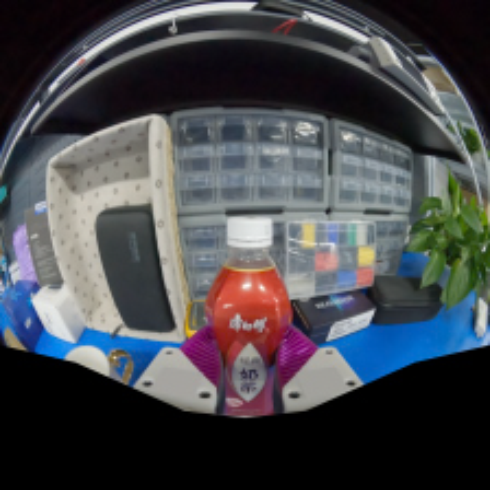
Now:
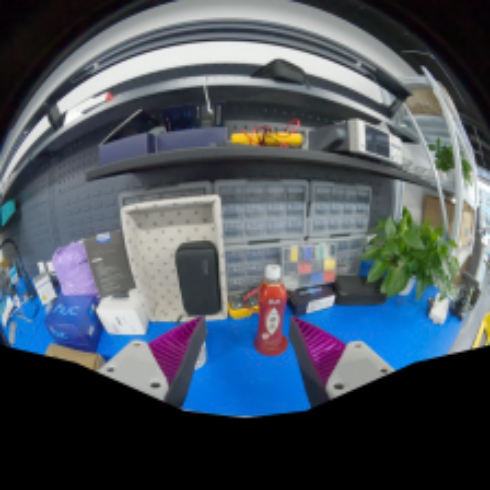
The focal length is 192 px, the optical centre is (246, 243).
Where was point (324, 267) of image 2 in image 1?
[359, 261]
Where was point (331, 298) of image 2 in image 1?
[368, 315]
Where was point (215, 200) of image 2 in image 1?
[151, 119]
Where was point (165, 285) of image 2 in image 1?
[104, 278]
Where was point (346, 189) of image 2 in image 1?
[381, 142]
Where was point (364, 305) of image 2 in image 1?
[410, 322]
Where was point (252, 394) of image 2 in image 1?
out of view
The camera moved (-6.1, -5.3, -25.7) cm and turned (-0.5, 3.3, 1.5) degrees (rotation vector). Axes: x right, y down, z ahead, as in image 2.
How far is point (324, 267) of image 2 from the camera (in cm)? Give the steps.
In image 1: (359, 261)
Lens distortion: too large to triangulate
Depth by eye ≈ 58.6 cm
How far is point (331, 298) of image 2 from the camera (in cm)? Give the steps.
In image 1: (368, 315)
Lens distortion: too large to triangulate
Depth by eye ≈ 54.4 cm
